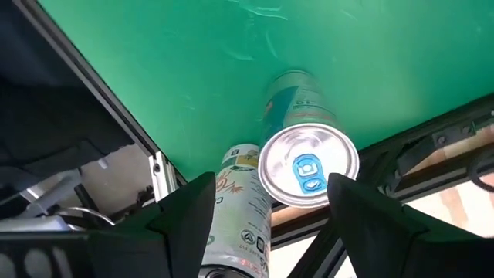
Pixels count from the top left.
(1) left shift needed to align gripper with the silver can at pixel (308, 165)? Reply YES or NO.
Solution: NO
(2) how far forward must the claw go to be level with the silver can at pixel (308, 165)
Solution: approximately 0.02 metres
